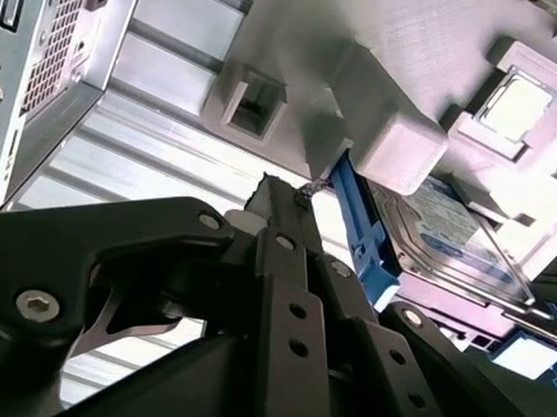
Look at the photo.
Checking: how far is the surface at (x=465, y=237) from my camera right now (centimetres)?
28.2

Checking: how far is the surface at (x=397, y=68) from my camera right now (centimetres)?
32.4

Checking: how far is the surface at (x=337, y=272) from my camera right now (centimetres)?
12.7

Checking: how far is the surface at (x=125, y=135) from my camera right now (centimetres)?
34.2

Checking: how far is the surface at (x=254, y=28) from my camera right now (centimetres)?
31.0

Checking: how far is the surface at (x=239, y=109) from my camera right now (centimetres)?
31.1

